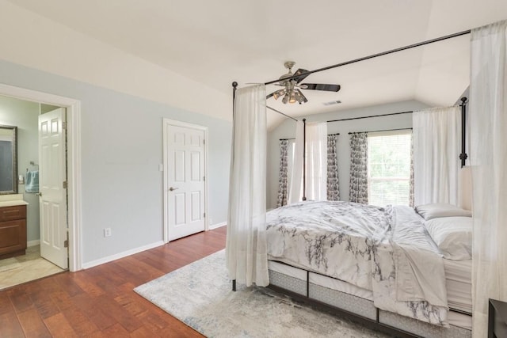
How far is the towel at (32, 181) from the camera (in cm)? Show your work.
Endpoints: (31, 170), (31, 193)
Actual span ≈ 37.1 cm
Apparent span = 193 − 170 = 23 px
Focal length ≈ 230 px
Distance from the camera = focal length × actual span ÷ apparent span = 230 × 37.1 ÷ 23 = 371.0 cm
